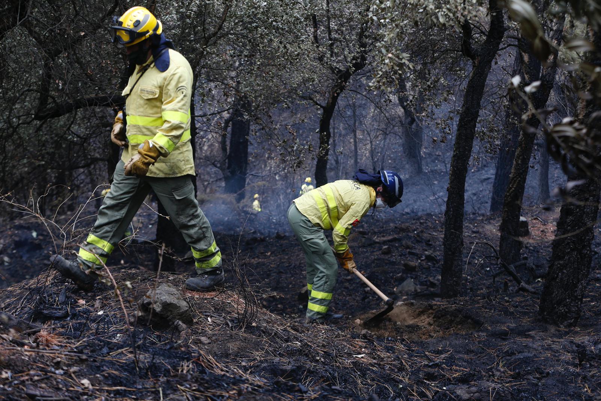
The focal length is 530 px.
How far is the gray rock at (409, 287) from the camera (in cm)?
709.8
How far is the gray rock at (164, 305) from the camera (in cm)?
359.6
